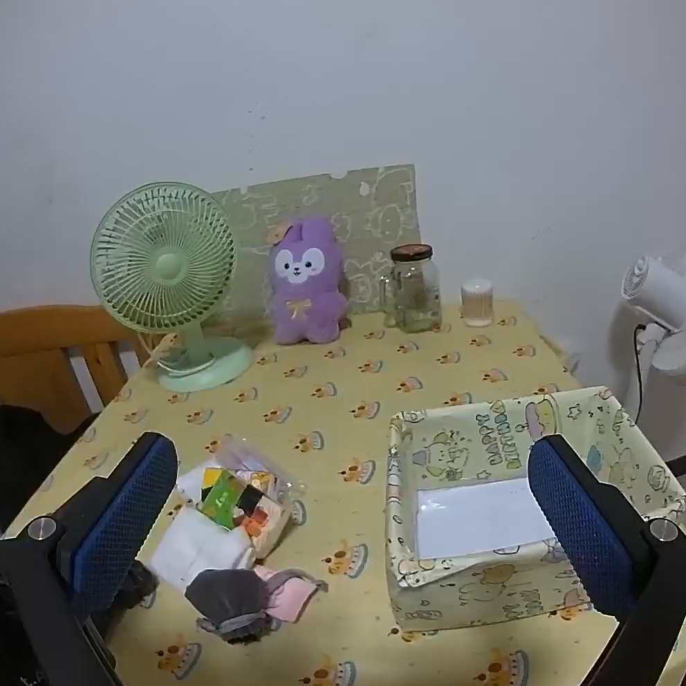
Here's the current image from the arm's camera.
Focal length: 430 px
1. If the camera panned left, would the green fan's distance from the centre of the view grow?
no
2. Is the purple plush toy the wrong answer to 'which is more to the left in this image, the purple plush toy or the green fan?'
yes
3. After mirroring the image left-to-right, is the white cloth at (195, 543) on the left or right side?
right
